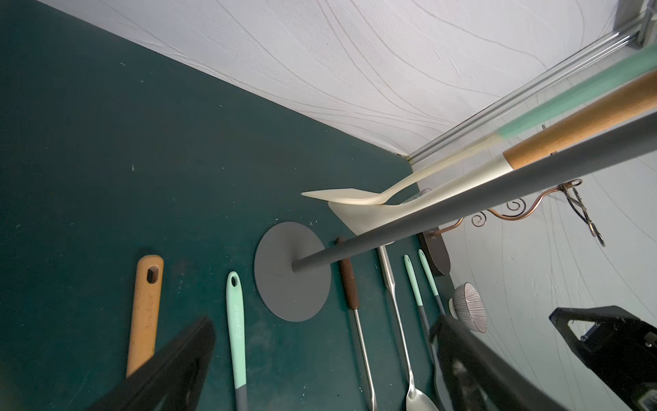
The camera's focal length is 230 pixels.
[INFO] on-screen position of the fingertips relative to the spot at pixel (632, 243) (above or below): below
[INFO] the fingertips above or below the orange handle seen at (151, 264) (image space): below
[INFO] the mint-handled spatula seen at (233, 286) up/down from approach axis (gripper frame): down: 5.1 inches
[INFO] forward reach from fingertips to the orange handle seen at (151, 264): 4.6 inches
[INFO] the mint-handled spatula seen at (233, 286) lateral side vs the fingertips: left
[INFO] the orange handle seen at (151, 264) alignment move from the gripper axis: left: 6.8 inches, down: 2.8 inches
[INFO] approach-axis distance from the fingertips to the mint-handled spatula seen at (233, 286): 5.7 inches
